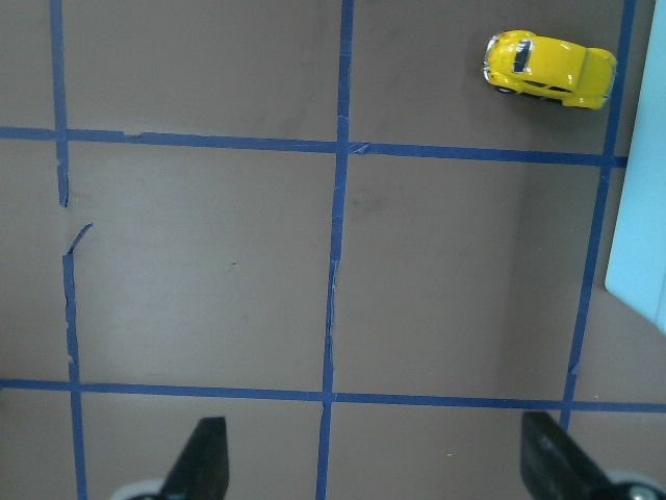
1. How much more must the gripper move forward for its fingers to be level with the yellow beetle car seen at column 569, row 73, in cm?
23.9 cm.
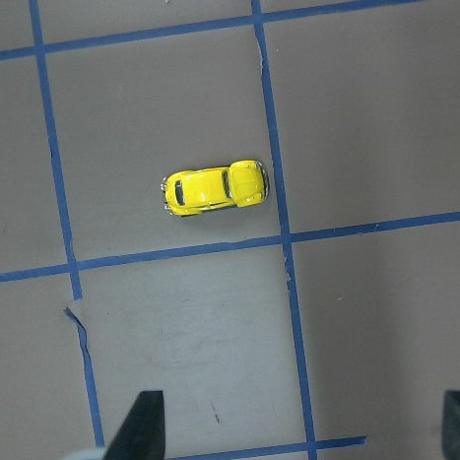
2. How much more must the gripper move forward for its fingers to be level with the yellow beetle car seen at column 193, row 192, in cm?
31.4 cm.
